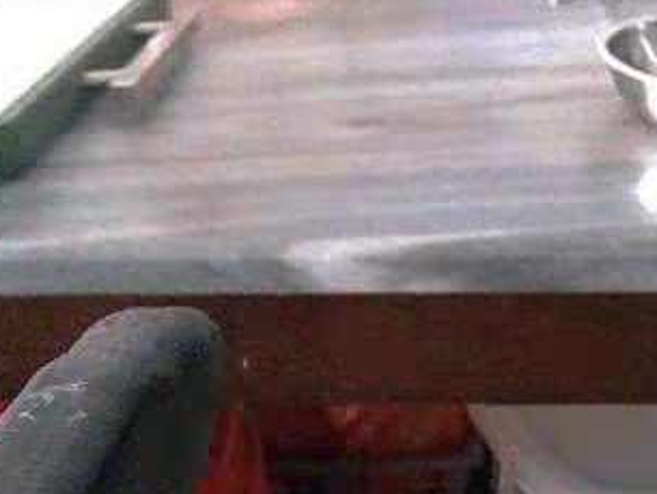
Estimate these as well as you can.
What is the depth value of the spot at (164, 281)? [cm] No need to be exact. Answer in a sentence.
Looking through the camera, the spot at (164, 281) is about 31 centimeters away.
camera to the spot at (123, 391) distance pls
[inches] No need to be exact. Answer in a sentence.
The z-distance from the camera to the spot at (123, 391) is 3 inches.
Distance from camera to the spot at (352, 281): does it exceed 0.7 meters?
No
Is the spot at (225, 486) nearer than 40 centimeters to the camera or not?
No
